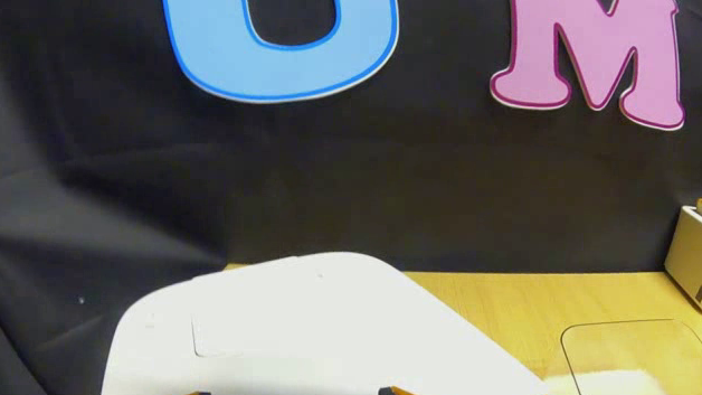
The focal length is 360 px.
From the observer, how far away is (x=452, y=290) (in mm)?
580

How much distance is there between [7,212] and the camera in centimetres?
42.2

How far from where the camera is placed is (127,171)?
50.2 cm

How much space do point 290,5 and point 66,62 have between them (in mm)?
356

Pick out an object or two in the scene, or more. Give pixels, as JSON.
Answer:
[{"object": "rice cooker", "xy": [309, 354]}]

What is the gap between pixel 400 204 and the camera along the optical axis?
53.2 centimetres

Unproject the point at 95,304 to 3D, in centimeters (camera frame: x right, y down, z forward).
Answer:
(-51.1, 23.0, 55.6)

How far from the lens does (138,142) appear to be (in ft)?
1.554

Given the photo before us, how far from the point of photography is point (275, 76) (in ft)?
1.377

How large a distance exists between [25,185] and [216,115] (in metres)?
0.402

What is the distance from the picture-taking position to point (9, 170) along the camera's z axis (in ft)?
1.383

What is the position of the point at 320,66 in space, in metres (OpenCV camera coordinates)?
(-0.032, -0.183, 0.413)

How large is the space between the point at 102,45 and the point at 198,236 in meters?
0.411

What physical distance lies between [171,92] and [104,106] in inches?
4.88

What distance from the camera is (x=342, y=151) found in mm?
485

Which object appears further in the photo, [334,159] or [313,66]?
[334,159]

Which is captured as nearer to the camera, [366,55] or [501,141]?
[366,55]
